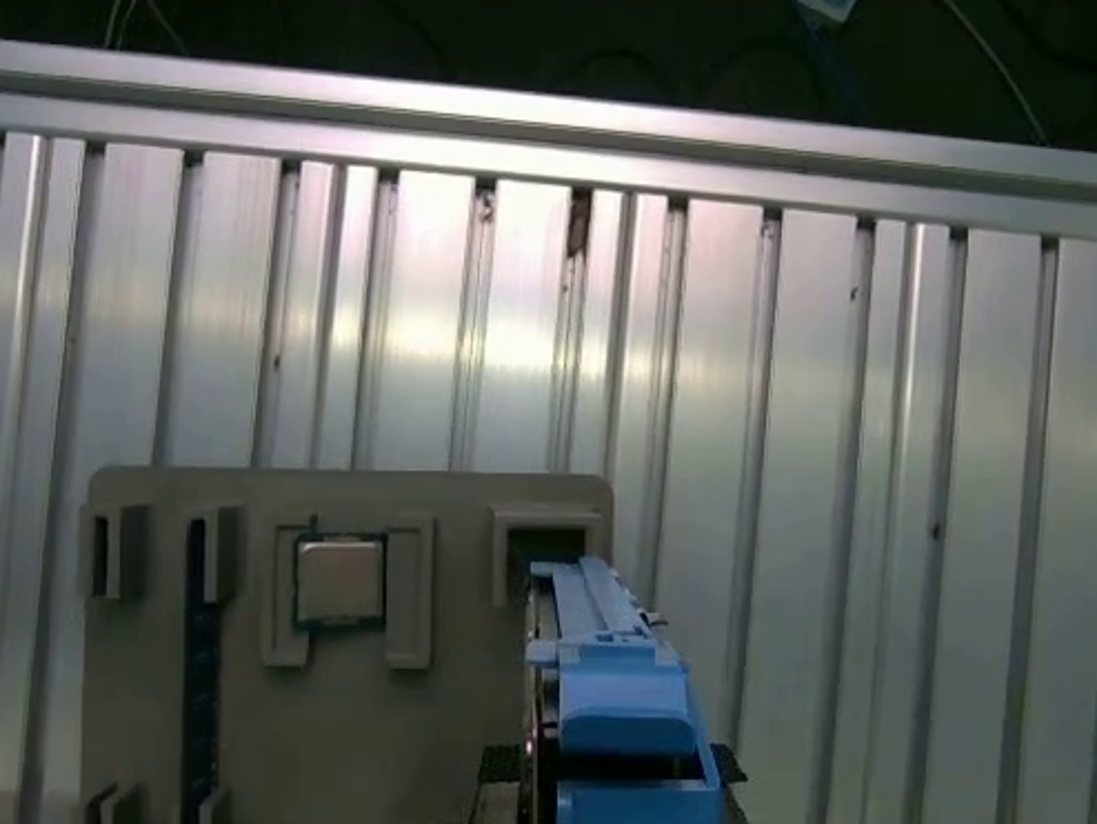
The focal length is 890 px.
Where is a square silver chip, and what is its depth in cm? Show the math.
Location: (336, 578)
Opposite edges: (296, 581), (383, 581)
Apparent size = 383 − 296 = 87 px
Real size ≈ 3.3 cm
Distance from the camera = focal length × real size / apparent size = 890 × 3.3 / 87 = 33.8 cm
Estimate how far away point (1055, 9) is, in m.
1.248
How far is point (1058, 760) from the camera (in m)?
0.367
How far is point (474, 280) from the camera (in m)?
0.365
